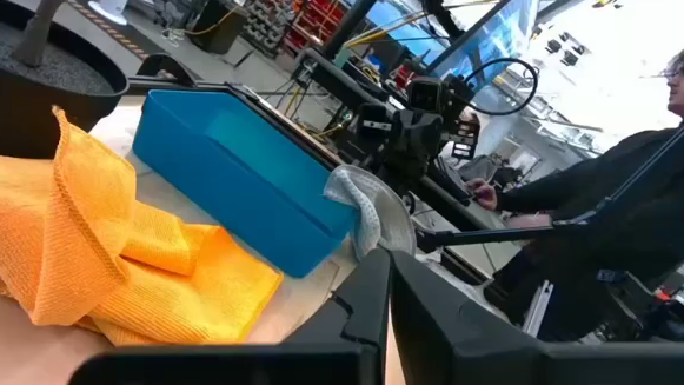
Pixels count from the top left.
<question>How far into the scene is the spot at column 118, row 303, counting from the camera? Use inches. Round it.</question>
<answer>10in.</answer>
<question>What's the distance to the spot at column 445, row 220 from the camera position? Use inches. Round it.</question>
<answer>30in.</answer>
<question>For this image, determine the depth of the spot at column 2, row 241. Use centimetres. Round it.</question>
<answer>21cm.</answer>
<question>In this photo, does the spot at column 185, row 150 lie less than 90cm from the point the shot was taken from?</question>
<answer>Yes.</answer>
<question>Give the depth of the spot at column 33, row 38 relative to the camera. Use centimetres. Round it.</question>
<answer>32cm.</answer>
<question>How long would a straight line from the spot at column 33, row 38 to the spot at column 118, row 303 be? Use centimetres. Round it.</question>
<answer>23cm.</answer>
